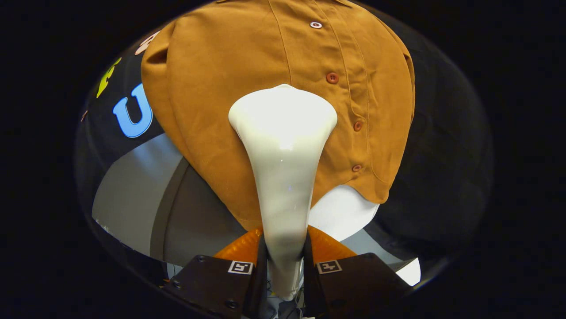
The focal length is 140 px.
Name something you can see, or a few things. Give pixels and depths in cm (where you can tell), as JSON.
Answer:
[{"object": "white garment steamer", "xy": [283, 150], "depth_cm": 10.6}, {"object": "brown shirt", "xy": [220, 66], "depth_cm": 10.2}, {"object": "button placket", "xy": [332, 78], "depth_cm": 13.1}, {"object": "white form", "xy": [340, 212]}]

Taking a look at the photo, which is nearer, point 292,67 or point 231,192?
point 292,67

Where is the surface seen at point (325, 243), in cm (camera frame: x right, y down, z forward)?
(3.1, 7.0, 9.4)

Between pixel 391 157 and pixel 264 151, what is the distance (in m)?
0.23

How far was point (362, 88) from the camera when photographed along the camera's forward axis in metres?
0.14

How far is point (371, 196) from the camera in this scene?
0.25 meters

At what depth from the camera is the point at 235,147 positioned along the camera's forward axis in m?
0.15

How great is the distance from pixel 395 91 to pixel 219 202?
0.34m

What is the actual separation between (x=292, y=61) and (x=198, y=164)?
0.16 meters

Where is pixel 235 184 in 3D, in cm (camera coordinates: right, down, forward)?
(-5.9, 2.6, 16.1)

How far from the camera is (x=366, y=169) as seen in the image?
0.22m

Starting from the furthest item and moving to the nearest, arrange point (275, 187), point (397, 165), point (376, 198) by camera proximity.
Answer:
1. point (376, 198)
2. point (397, 165)
3. point (275, 187)

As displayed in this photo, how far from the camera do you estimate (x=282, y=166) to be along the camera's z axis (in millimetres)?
106

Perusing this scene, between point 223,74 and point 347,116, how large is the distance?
15.2cm

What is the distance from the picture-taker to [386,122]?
0.18 metres

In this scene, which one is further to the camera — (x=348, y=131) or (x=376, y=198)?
(x=376, y=198)

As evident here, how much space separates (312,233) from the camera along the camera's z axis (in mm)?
115

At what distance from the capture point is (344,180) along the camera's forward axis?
0.21 m
